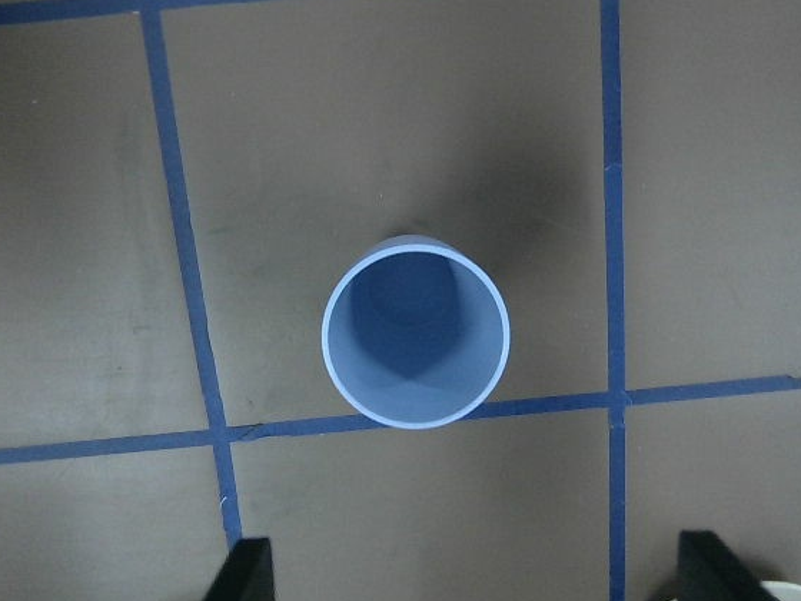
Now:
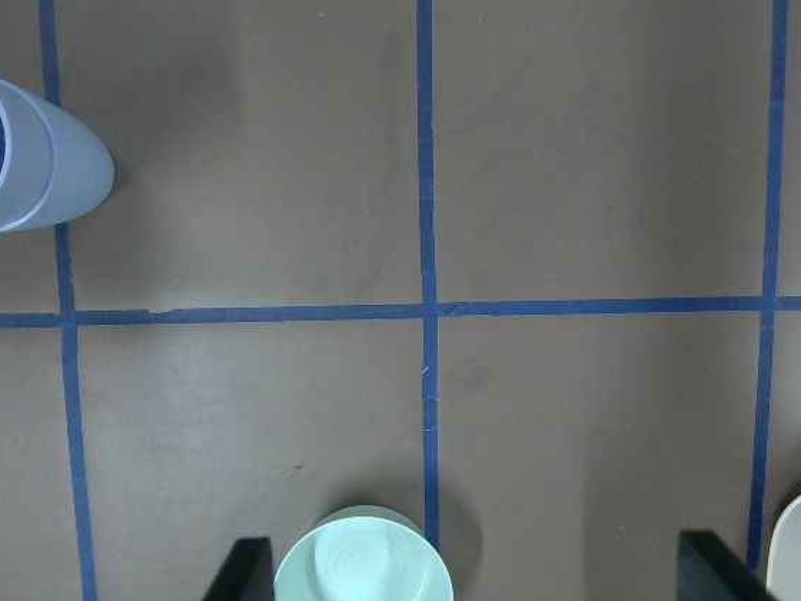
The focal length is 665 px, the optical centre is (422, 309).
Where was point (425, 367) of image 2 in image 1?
[223, 497]
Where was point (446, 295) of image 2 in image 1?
[237, 418]
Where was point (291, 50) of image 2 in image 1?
[1, 148]
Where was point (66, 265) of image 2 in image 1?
out of view
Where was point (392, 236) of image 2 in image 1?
[162, 357]
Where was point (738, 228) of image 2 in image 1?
[575, 317]
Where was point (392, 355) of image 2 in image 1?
[182, 488]
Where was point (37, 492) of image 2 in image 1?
out of view
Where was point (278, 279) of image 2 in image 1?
[34, 415]
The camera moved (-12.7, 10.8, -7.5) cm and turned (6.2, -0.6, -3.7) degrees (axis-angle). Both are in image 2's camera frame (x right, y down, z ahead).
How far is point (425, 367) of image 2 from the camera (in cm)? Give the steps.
Same point in image 1: (223, 497)
Lens distortion: small
With the camera's turn undone = (223, 497) rotated by (-6.2, 0.6, 3.7) degrees = (209, 563)
Disparity in x = 209 - 425 = -216 px
Pixels from centre = 209 - 422 = -213 px
Depth = (focal length * move right - pixels from centre * move ahead) / disparity = (665 * (-12.7) - (-213) * (-7.5)) / (-216) = (-8445.5 - 1597.5) / (-216) = -10043 / (-216) = 46.5 cm
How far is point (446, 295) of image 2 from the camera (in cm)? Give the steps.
Same point in image 1: (237, 418)
Lens distortion: small
With the camera's turn undone = (237, 418) rotated by (-6.2, 0.6, 3.7) degrees = (231, 481)
Disparity in x = 231 - 446 = -215 px
Pixels from centre = 231 - 422 = -191 px
Depth = (focal length * move right - pixels from centre * move ahead) / disparity = (665 * (-12.7) - (-191) * (-7.5)) / (-215) = (-8445.5 - 1432.5) / (-215) = -9878 / (-215) = 45.9 cm
